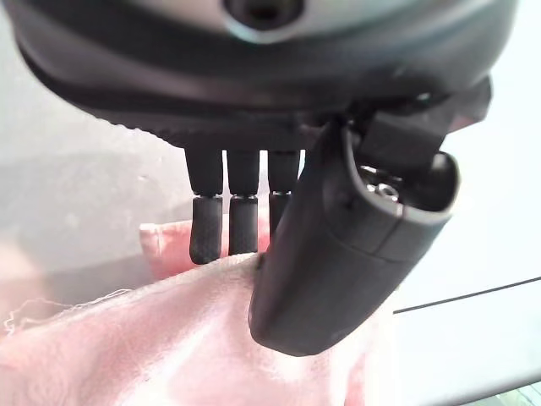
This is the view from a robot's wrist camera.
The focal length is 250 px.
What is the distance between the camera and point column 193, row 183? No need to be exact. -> 0.13 m
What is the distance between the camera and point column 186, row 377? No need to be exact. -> 0.13 m
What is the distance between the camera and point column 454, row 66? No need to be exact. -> 0.05 m
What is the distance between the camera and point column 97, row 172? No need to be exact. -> 0.24 m
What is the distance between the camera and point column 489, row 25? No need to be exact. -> 0.04 m
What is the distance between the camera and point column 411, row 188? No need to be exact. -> 0.06 m
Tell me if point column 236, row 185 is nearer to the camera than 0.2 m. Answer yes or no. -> yes
